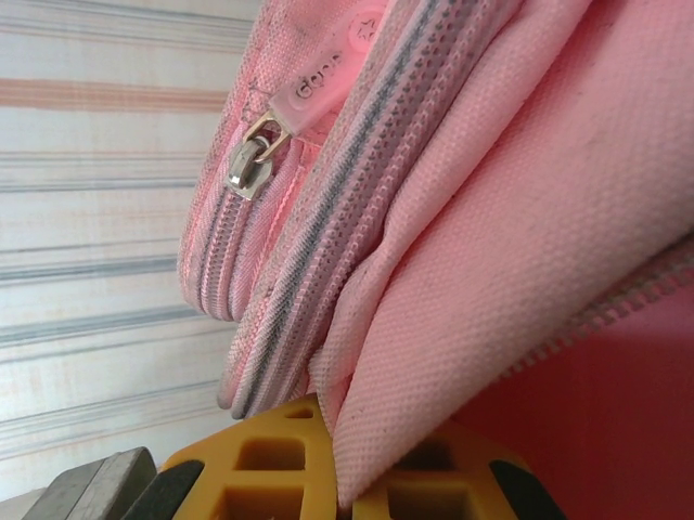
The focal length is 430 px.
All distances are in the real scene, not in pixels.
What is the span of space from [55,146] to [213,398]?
15.66 inches

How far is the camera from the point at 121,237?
1.860 feet

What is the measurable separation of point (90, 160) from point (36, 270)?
6.11 inches

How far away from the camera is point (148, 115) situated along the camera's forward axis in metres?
0.57

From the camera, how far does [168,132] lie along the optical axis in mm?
584

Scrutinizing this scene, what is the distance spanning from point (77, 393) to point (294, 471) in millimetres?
623

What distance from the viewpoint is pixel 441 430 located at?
0.07m

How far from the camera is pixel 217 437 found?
0.07 metres

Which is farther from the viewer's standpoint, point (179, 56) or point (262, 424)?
point (179, 56)

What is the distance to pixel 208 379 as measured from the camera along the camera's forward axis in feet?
2.03

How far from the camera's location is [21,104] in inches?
20.26

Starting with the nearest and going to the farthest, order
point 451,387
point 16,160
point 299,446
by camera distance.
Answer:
1. point 451,387
2. point 299,446
3. point 16,160

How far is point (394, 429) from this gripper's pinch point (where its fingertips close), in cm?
4.0

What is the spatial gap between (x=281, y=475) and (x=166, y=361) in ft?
1.97

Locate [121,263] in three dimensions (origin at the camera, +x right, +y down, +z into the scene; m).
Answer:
(-0.306, 0.007, 0.568)

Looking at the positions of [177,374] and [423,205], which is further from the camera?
[177,374]

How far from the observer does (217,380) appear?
2.041ft

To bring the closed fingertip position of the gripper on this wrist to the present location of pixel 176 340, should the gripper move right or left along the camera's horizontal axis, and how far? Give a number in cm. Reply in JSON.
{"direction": "left", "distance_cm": 24.6}

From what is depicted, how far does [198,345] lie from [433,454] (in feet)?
1.95

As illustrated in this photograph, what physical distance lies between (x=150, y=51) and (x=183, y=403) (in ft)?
1.61

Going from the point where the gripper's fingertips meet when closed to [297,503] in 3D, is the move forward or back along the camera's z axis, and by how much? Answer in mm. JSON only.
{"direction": "back", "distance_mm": 34}

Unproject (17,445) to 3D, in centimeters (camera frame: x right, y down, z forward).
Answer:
(-41.9, 23.7, 53.1)

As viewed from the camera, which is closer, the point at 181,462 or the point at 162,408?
the point at 181,462

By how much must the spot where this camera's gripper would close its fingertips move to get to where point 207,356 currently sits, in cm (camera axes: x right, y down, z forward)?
(-20.7, 10.7, 52.3)

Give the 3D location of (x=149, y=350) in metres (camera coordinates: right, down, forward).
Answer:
(-0.278, 0.127, 0.586)

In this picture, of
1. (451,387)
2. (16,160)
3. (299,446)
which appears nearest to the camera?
(451,387)

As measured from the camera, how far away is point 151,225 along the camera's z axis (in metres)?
0.58
